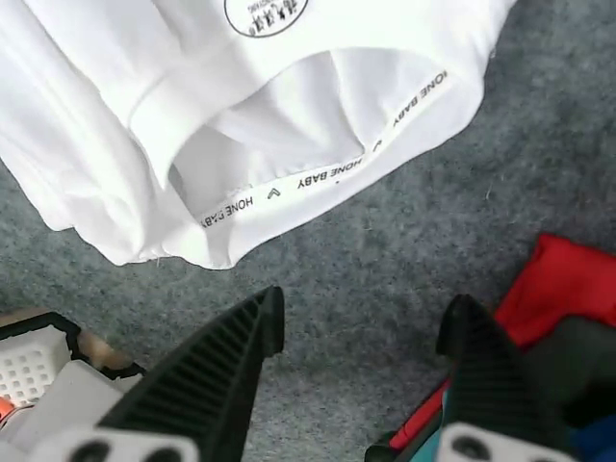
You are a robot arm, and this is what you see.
[request] Is the camera more than 30cm away from point (188, 17)? Reply YES or NO.
[reply] NO.
[request] Give me the depth of point (302, 44).
[reply] I'd say 14.7cm.
[request] point (390, 351) further from lens than point (569, 192)
Reply YES or NO.
[reply] YES.
